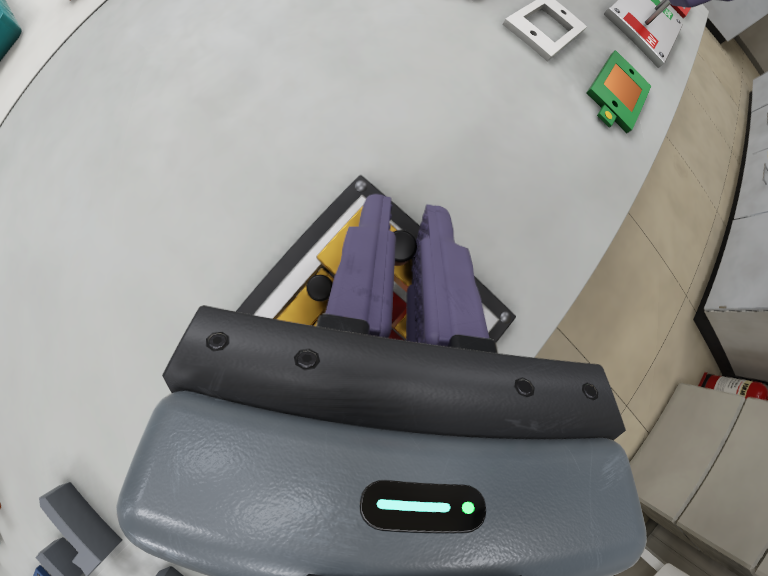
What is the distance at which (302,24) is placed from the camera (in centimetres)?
22.9

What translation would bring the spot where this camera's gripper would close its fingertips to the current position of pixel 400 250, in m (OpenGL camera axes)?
(-0.001, -0.011, 0.007)

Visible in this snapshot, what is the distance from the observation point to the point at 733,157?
130.0 centimetres

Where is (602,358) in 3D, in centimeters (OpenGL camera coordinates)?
(83.7, -27.0, -114.1)

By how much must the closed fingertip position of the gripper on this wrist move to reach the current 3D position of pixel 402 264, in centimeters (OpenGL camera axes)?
(0.0, -1.6, -0.4)

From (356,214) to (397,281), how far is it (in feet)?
0.126

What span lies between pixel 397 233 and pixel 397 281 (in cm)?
3.4

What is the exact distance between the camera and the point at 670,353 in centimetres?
117.5

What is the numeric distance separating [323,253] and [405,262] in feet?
0.128

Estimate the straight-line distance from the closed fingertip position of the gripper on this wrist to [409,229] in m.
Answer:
0.069

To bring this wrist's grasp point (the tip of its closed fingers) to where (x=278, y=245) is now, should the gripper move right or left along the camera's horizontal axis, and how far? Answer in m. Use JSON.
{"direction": "left", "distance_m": 0.077}

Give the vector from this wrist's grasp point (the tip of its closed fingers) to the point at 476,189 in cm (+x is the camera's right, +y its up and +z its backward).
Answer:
(5.7, 4.3, -8.1)

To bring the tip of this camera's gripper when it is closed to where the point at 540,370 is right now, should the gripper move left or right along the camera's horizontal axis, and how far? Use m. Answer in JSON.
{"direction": "right", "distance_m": 0.026}

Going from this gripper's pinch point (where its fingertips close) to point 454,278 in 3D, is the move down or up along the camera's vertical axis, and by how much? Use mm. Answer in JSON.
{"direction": "down", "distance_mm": 23}

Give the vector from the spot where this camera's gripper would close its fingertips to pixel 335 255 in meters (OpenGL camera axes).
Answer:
(-0.030, -0.011, -0.009)

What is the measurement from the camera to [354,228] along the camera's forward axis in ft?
0.381

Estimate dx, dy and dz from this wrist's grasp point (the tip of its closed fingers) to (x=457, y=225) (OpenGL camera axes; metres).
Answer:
(0.042, 0.016, -0.079)

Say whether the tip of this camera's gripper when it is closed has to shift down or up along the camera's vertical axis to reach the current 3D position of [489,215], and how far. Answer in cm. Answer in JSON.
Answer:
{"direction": "up", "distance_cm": 2.4}

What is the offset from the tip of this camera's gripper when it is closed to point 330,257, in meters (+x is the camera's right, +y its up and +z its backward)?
(-0.033, -0.012, -0.009)

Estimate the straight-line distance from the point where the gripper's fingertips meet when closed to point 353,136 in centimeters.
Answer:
11.4
